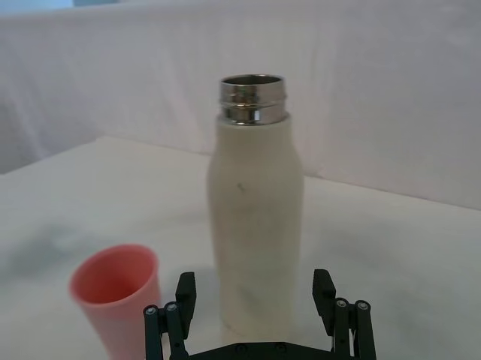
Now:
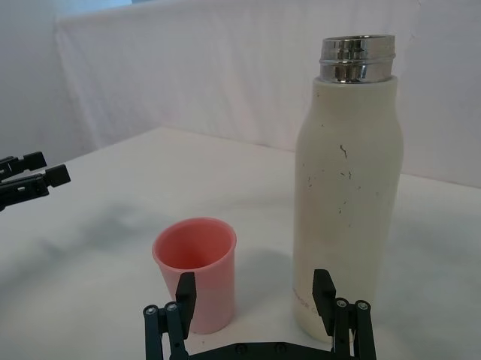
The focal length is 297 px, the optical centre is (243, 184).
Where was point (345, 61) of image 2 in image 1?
[240, 104]
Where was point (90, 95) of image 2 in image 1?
[26, 102]
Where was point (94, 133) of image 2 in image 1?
[32, 141]
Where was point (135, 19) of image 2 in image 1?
[71, 24]
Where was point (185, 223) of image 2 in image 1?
[106, 253]
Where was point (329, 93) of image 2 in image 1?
[229, 133]
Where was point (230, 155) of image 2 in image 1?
[174, 167]
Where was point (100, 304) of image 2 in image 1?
[17, 342]
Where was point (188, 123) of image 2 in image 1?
[132, 133]
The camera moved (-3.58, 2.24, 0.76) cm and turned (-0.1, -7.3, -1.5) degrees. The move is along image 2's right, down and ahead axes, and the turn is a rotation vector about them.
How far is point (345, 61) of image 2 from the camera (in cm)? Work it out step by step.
In image 1: (240, 104)
Lens distortion: small
Without the rotation = (240, 104) rotated by (0.1, 7.3, 1.5) degrees = (280, 103)
Disparity in x = 280 - 345 = -65 px
Pixels from centre = 280 - 243 = 37 px
Depth = (focal length * move right - pixels from centre * move ahead) / disparity = (297 * (-3.58) - 37 * 0.76) / (-65) = (-1063.26 - 28.12) / (-65) = -1091.38 / (-65) = 16.8 cm
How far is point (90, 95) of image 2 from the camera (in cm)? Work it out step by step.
In image 1: (26, 102)
Lens distortion: small
Without the rotation = (26, 102) rotated by (0.1, 7.3, 1.5) degrees = (81, 103)
Disparity in x = 81 - 90 = -9 px, too small to triangulate
Estimated depth: about 97.1 cm
